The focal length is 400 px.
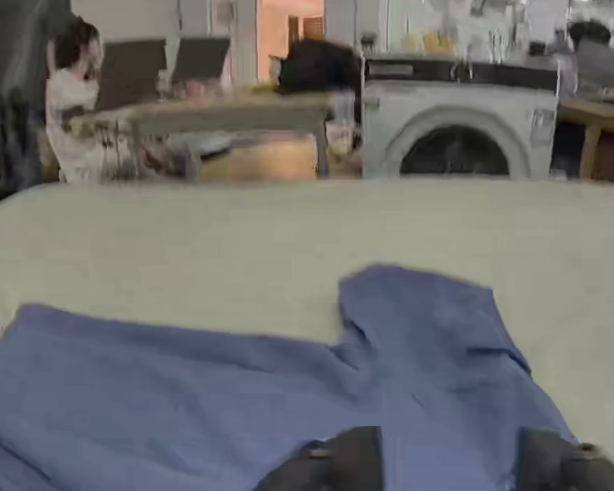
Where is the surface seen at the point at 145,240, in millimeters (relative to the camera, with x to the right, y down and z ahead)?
(-317, -11, 754)

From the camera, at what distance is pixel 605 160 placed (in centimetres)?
94.4

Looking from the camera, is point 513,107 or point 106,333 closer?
point 106,333

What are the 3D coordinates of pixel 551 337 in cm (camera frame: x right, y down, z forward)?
(27.2, 10.7, 38.4)

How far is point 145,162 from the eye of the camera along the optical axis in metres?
1.553

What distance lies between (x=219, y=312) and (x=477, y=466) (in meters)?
0.351

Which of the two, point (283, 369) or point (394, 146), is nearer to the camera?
point (283, 369)

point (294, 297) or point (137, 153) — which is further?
point (137, 153)

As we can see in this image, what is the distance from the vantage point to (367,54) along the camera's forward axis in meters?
1.127

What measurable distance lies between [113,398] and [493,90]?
3.793 feet

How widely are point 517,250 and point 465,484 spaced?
18.41 inches

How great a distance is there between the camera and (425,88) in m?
1.087

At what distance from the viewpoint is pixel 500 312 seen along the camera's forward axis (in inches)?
17.41

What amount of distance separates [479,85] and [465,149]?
20.0 centimetres

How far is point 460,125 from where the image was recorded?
1084 millimetres

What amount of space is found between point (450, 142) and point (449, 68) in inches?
8.91

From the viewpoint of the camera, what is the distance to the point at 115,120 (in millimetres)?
1222

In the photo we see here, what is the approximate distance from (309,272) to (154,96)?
1088mm

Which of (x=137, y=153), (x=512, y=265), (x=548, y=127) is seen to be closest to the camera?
(x=512, y=265)

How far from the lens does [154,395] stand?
362 mm

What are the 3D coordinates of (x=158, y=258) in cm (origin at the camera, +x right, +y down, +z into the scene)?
(-25.7, 2.0, 66.8)

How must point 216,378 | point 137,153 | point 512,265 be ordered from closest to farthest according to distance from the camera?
1. point 216,378
2. point 512,265
3. point 137,153

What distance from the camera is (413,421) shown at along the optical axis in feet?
1.002
